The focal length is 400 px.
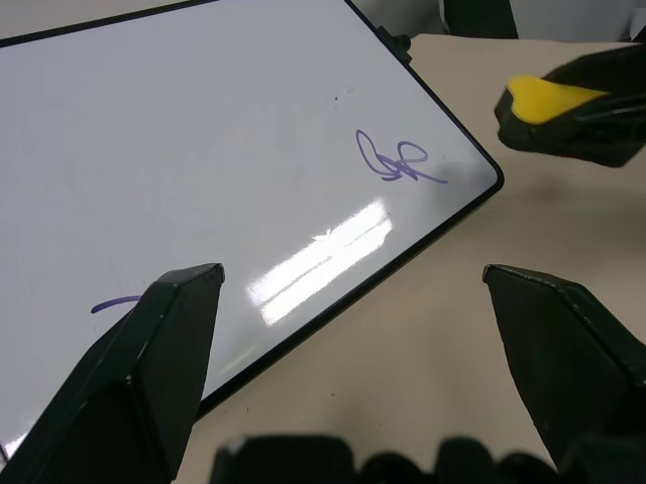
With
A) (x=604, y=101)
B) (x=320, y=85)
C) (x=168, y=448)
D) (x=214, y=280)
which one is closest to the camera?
(x=168, y=448)

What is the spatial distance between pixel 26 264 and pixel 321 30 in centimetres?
22.0

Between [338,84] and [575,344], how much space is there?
21.9 centimetres

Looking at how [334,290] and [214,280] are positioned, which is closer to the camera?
[214,280]

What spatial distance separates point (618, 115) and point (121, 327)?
196mm

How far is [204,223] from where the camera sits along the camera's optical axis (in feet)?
0.61

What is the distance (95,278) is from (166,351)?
115 millimetres

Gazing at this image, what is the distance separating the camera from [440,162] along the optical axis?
251mm

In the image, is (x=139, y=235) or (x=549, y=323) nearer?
(x=549, y=323)

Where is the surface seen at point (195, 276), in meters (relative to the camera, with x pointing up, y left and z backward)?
(-0.007, 0.027, -0.084)

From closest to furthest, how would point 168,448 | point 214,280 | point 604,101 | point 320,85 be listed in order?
point 168,448
point 214,280
point 604,101
point 320,85

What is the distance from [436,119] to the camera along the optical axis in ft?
0.87

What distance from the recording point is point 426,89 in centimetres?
27.1

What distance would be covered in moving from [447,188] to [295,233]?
0.11m

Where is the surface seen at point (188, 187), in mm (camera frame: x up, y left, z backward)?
(28, 65, -191)

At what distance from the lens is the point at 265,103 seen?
0.749 ft

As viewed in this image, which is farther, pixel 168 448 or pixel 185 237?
pixel 185 237

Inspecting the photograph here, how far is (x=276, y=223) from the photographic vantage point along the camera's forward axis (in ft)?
0.65

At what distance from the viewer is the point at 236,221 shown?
0.19 meters

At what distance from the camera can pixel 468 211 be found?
24.3 centimetres

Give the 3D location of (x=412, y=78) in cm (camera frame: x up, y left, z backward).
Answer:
(11.4, -6.2, -27.1)

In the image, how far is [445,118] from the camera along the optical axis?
0.876 ft

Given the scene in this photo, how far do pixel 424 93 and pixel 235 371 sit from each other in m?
0.22
